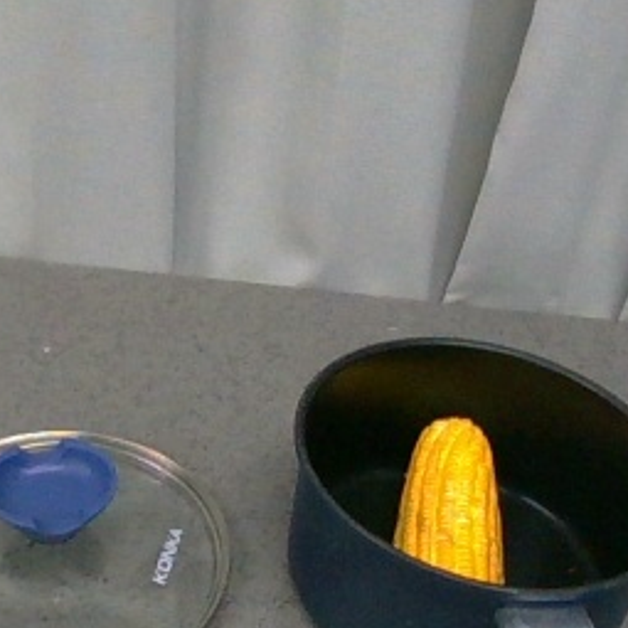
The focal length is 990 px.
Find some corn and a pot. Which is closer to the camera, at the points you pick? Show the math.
Corn: pixel (451, 528), depth ~ 42.1 cm
Pot: pixel (587, 479), depth ~ 49.1 cm
Depths: 42.1 < 49.1
Answer: corn
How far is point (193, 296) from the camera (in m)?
0.699
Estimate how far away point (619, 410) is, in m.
0.467
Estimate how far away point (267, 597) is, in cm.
47.3
